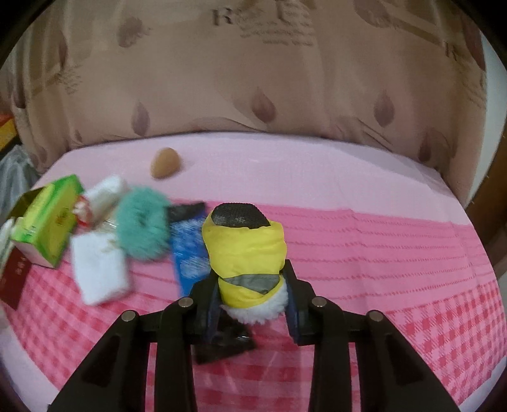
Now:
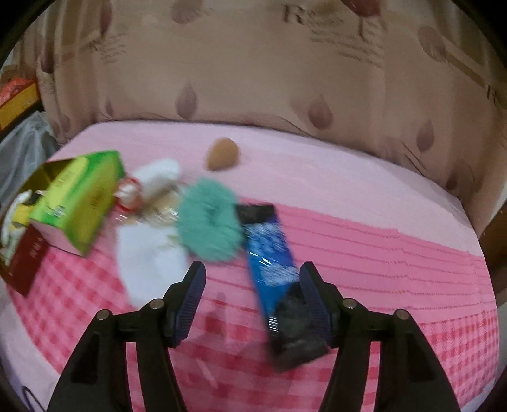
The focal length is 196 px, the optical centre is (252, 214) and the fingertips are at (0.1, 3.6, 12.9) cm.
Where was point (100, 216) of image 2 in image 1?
[66, 232]
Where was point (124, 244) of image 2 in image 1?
[76, 252]
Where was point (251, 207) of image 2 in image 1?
[181, 207]
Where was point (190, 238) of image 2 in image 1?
[124, 241]
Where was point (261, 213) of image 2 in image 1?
[190, 211]
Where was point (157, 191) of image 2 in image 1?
[104, 204]
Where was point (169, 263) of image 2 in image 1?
[110, 264]
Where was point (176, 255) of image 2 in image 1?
[115, 257]
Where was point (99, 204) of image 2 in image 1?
[63, 222]
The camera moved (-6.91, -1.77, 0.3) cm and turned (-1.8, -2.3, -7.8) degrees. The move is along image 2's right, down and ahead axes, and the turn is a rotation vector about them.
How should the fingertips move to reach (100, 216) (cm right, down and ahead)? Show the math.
Same point in image 1: (66, 232)
Lens distortion: too large to triangulate
Estimated depth ≈ 18.9 cm
Right of the camera ≈ -18.7 cm
Down from the camera ≈ 0.3 cm
Offset = (right, down, depth) − fingertips = (-18.7, 0.3, 18.9) − (0.1, 3.6, 12.9) = (-18.8, -3.3, 6.0) cm
Is that point where the fingertips would close? no
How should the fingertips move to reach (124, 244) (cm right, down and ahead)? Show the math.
Same point in image 1: (76, 252)
Lens distortion: too large to triangulate
Estimated depth ≈ 14.8 cm
Right of the camera ≈ -11.6 cm
Down from the camera ≈ 2.7 cm
Offset = (right, down, depth) − fingertips = (-11.6, 2.7, 14.8) − (0.1, 3.6, 12.9) = (-11.7, -0.9, 1.9) cm
Is that point where the fingertips would close? no
